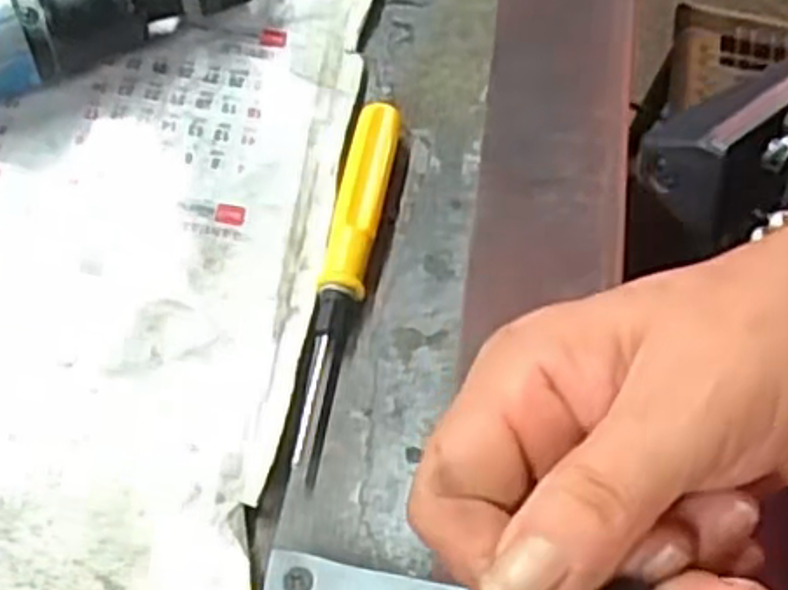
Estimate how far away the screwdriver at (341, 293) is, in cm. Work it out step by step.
Opposite edges: (386, 101), (297, 473)
Physical span across the view: about 11.9 cm
Span in the image = sqrt((386 - 297)^2 + (473 - 101)^2) = 382 px
Focal length: about 1050 px
Depth = focal length * physical span / span in the image = 1050 * 11.9 / 382 = 32.7 cm
